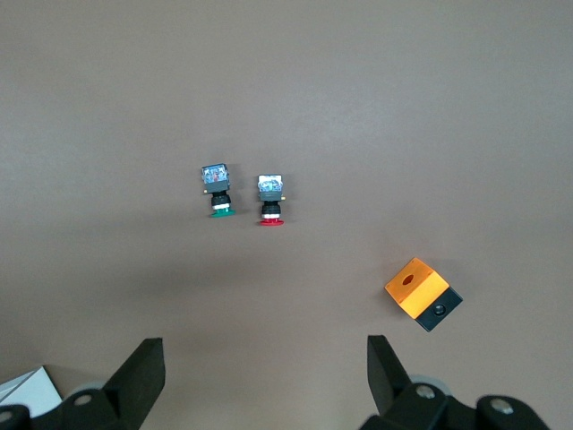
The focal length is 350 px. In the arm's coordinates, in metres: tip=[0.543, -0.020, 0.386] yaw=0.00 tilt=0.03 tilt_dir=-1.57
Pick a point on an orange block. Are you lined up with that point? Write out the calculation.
Orange block: at (414, 288)
Spot straight below the gripper: (279, 221)
Error right in the image ≈ 0.197 m
Error up in the image ≈ -0.097 m
Image right, in the arm's axes = (cos(yaw), sin(yaw)) = (cos(0.00), sin(0.00)) = (1.000, 0.000)
Image up, in the arm's axes = (-sin(yaw), cos(yaw)) = (0.000, 1.000)
Move = error right × image right + error up × image up = 0.197 × (1.000, 0.000) + (-0.097) × (0.000, 1.000) = (0.197, -0.097) m
New position = tip + move = (0.543, -0.020) + (0.197, -0.097) = (0.740, -0.117) m
Distance to move = √(0.197² + (-0.097)²) = 0.220 m
Lined up (within 0.02 m)? 0.220 ≥ 0.02, so no
